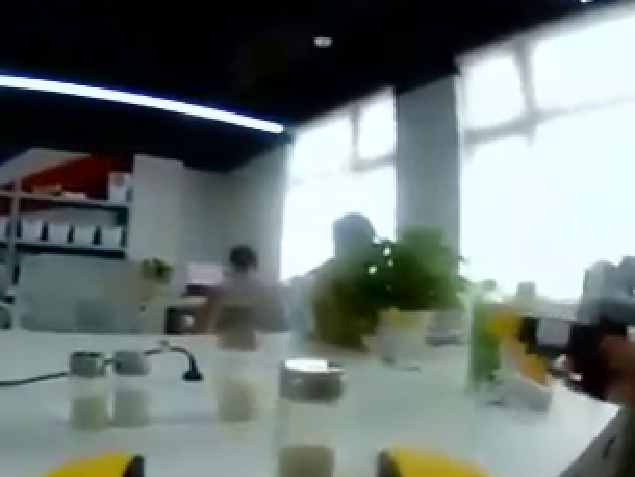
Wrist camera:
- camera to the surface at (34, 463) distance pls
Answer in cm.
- about 30.5 cm
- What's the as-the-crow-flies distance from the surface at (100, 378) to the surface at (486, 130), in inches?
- about 118.3 in
